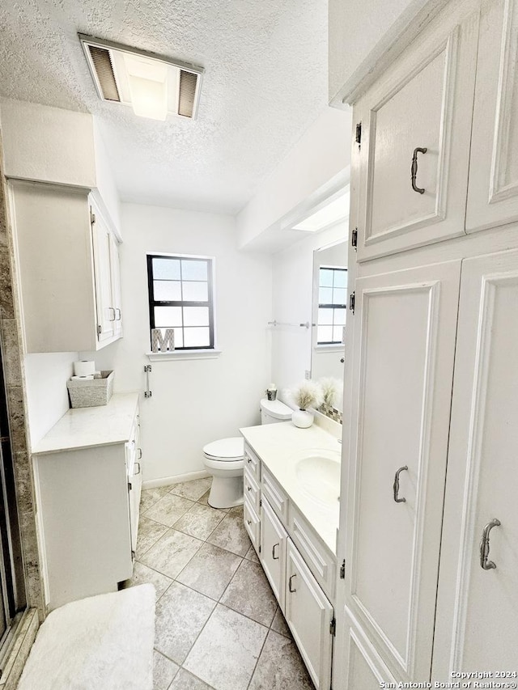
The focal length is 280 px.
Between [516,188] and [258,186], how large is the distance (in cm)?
198

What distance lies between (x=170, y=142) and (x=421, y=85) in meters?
1.46

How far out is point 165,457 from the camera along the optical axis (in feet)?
9.01

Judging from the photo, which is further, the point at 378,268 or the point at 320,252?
the point at 320,252

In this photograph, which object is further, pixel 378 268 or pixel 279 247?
pixel 279 247

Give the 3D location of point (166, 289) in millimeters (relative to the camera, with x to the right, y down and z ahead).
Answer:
(-898, -533, 2746)

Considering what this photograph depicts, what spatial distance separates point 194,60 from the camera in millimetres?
1104

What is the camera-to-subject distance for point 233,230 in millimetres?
2777

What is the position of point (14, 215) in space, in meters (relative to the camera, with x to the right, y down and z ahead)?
(-1.19, -0.63, 1.38)

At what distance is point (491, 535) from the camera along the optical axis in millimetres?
515

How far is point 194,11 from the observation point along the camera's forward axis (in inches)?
36.4

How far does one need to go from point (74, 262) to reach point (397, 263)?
60.6 inches

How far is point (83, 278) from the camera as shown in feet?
4.92

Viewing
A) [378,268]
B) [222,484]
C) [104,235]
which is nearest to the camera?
[378,268]

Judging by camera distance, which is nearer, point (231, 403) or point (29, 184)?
point (29, 184)

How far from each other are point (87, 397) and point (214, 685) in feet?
5.91

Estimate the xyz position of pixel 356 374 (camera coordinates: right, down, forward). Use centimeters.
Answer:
(30, 9, 86)

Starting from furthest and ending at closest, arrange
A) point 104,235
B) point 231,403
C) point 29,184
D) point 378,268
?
point 231,403 → point 104,235 → point 29,184 → point 378,268

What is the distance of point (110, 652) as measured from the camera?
1.35 meters

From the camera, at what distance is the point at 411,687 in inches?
27.1

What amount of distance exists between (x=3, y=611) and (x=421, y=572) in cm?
194

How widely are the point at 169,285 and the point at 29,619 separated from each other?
2391mm

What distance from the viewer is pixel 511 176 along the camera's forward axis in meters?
0.47
